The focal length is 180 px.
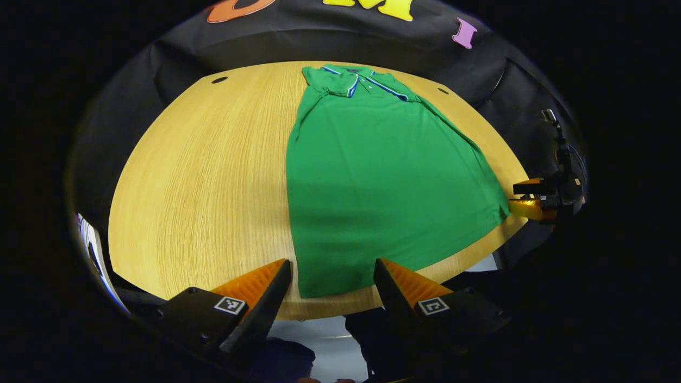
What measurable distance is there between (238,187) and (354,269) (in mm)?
157

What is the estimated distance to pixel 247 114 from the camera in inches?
9.42

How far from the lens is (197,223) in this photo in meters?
0.141

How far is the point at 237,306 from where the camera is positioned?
0.191ft

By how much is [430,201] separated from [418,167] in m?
0.059

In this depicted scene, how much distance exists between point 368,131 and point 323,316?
0.900 feet

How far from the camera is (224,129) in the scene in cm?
21.5

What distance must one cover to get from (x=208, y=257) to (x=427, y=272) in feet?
0.772

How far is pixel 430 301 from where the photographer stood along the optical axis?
0.066 meters

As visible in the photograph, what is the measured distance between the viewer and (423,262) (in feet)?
0.529

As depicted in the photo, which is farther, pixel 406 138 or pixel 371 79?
pixel 371 79

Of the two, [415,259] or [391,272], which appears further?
[415,259]

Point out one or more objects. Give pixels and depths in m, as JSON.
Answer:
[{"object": "wooden table", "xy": [197, 175], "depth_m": 0.169}, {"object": "green polo shirt", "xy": [381, 175], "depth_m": 0.207}]

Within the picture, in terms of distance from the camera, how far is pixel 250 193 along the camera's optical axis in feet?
0.563

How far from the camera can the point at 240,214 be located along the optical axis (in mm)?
158

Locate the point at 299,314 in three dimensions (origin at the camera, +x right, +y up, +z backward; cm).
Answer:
(-3.8, -12.9, -11.9)

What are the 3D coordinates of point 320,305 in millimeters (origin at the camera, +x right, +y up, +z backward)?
(-17, -120, -128)

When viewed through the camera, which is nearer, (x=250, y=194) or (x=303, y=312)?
(x=303, y=312)
